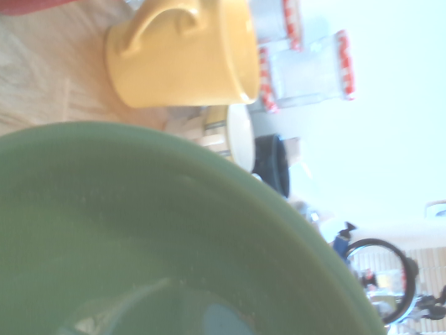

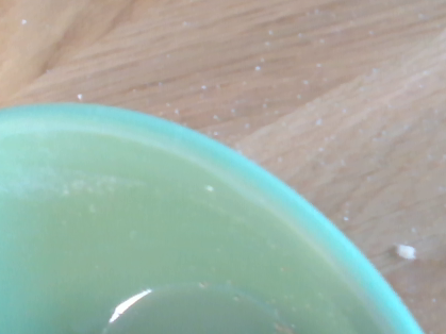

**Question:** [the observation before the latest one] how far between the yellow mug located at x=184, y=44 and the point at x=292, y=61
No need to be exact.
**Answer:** ~0.33 m

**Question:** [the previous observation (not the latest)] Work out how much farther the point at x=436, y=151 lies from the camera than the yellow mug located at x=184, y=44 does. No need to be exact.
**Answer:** ~0.50 m

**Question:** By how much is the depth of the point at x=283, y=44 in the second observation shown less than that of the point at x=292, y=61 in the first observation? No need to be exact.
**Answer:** 0.50 m

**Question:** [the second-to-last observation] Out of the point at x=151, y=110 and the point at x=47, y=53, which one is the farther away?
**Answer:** the point at x=151, y=110

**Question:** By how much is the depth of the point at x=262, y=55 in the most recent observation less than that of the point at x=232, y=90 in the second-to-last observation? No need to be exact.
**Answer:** 0.22 m

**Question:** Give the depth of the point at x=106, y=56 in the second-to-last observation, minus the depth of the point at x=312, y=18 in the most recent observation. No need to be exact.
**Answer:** 0.25 m

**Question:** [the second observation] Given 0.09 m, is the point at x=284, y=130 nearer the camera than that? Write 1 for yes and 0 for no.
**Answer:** 0

